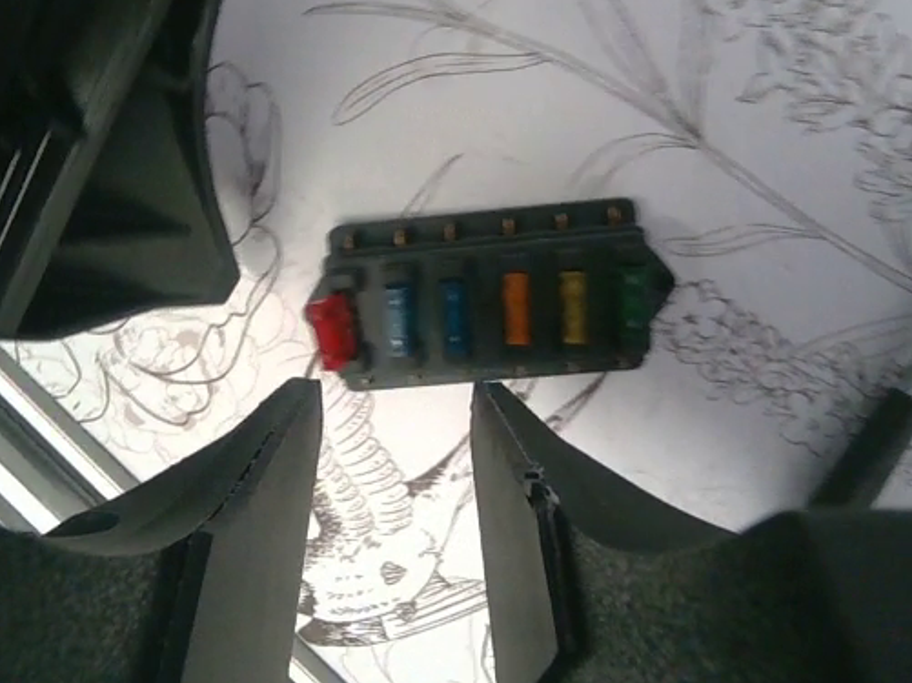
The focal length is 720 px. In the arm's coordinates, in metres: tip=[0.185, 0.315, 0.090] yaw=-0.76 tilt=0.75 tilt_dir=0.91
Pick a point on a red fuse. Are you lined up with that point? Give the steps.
Red fuse: pixel (330, 316)
Going straight down, the gripper lands at: (403, 348)
Error right in the image ~ -0.020 m
Error up in the image ~ 0.010 m
Image right, in the arm's axes = (cos(yaw), sin(yaw)) = (cos(-0.76), sin(-0.76)) = (0.725, -0.689)
Image up, in the arm's axes = (-sin(yaw), cos(yaw)) = (0.689, 0.725)
Move = error right * image right + error up * image up = -0.020 * (0.725, -0.689) + 0.010 * (0.689, 0.725) = (-0.008, 0.021) m
New position = tip + move = (0.185, 0.315) + (-0.008, 0.021) = (0.177, 0.336) m
Distance to move = sqrt((-0.008)**2 + 0.021**2) = 0.022 m
Lined up (within 0.02 m)? 0.022 >= 0.02, so no
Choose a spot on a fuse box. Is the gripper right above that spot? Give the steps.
Fuse box: pixel (556, 288)
Going straight down, the gripper lands at: (403, 348)
Error right in the image ~ 0.042 m
Error up in the image ~ 0.017 m
Image right, in the arm's axes = (cos(yaw), sin(yaw)) = (cos(-0.76), sin(-0.76)) = (0.725, -0.689)
Image up, in the arm's axes = (-sin(yaw), cos(yaw)) = (0.689, 0.725)
Move = error right * image right + error up * image up = 0.042 * (0.725, -0.689) + 0.017 * (0.689, 0.725) = (0.042, -0.017) m
New position = tip + move = (0.185, 0.315) + (0.042, -0.017) = (0.227, 0.298) m
Distance to move = sqrt(0.042**2 + (-0.017)**2) = 0.045 m
Lined up (within 0.02 m)? 0.045 >= 0.02, so no
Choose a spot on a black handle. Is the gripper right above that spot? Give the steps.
Black handle: pixel (856, 483)
Going straight down, the gripper lands at: (403, 348)
Error right in the image ~ 0.135 m
Error up in the image ~ -0.044 m
Image right, in the arm's axes = (cos(yaw), sin(yaw)) = (cos(-0.76), sin(-0.76)) = (0.725, -0.689)
Image up, in the arm's axes = (-sin(yaw), cos(yaw)) = (0.689, 0.725)
Move = error right * image right + error up * image up = 0.135 * (0.725, -0.689) + (-0.044) * (0.689, 0.725) = (0.068, -0.125) m
New position = tip + move = (0.185, 0.315) + (0.068, -0.125) = (0.253, 0.190) m
Distance to move = sqrt(0.068**2 + (-0.125)**2) = 0.142 m
Lined up (within 0.02 m)? 0.142 >= 0.02, so no
